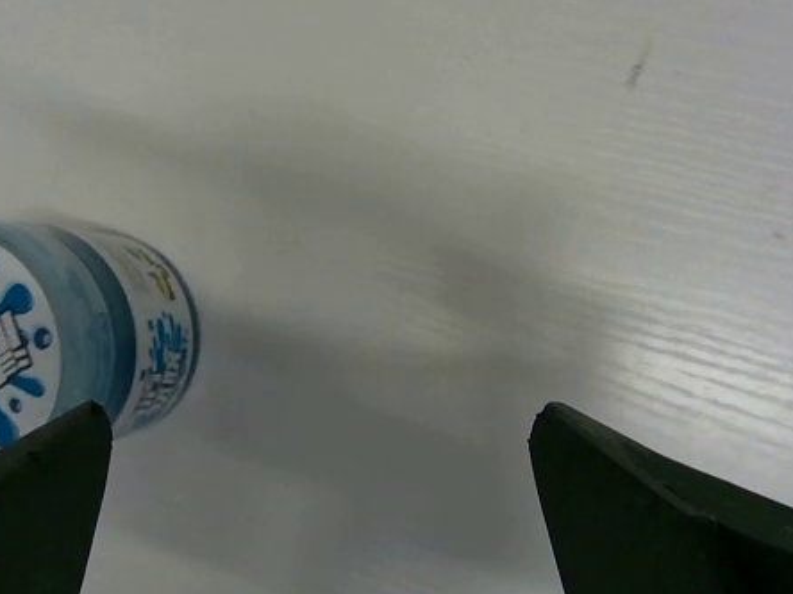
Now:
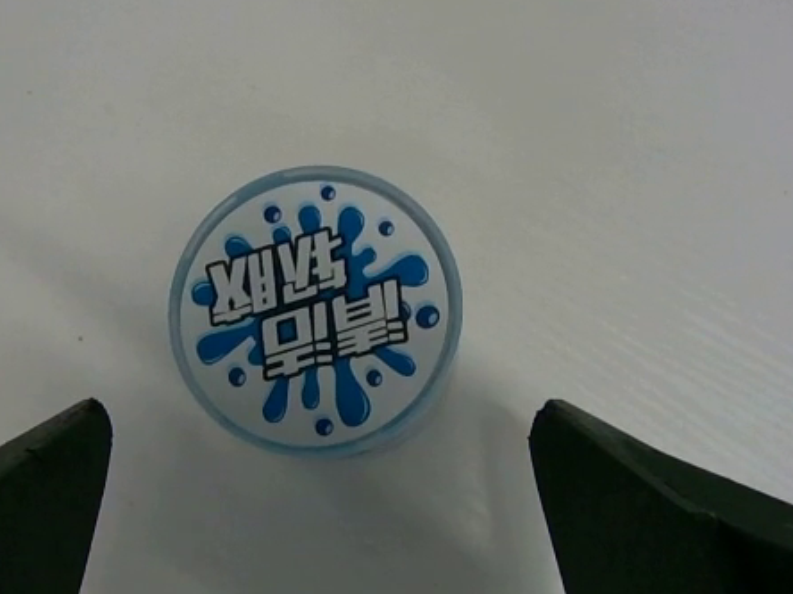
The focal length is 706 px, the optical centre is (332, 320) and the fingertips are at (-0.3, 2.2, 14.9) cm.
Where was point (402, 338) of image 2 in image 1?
[28, 363]
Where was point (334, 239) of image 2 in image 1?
out of view
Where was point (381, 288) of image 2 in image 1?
[0, 321]
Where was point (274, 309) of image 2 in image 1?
out of view
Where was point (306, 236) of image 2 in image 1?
out of view
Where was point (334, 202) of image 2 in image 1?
out of view
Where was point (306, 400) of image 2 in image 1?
out of view
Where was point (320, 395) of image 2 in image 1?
out of view
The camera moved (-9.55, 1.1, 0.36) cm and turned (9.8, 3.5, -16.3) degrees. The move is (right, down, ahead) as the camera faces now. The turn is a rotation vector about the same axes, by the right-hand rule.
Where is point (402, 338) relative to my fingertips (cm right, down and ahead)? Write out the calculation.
Same point in image 1: (28, 363)
Lens distortion: small
Without the rotation = (28, 363) rotated by (-9.8, -3.5, 16.3) degrees = (-46, 390)
Parallax in x = -46 - 402 = -448 px
Pixels from centre = -46 - 332 = -378 px
Depth = (focal length * move right - pixels from centre * move ahead) / parallax = (706 * (-9.55) - (-378) * 0.36) / (-448) = (-6742.3 - (-136.08)) / (-448) = -6606.22 / (-448) = 14.7 cm
Right of the camera = (x - centre x) * depth / focal length = (402 - 332) * 14.7 / 706 = 1.5 cm
Down from the camera = (y - centre y) * depth / focal length = (338 - 320) * 14.7 / 706 = 0.4 cm
Offset = (right, down, depth) - fingertips = (1.5, 0.4, 14.7) - (-0.3, 2.2, 14.9) = (1.8, -1.8, -0.2) cm
Would closing now pinch that exact spot? maybe
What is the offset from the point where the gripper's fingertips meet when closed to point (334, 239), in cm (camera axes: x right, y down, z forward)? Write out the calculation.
Same point in image 1: out of view, so can't triangulate
Depth ≈ 15.2 cm
Right of the camera = (x - centre x) * depth / focal length = (334 - 332) * 15.2 / 706 = 0.0 cm
Down from the camera = (y - centre y) * depth / focal length = (239 - 320) * 15.2 / 706 = -1.7 cm
Offset = (right, down, depth) - fingertips = (0.0, -1.7, 15.2) - (-0.3, 2.2, 14.9) = (0.3, -3.9, 0.3) cm
Would closing now pinch that exact spot? no
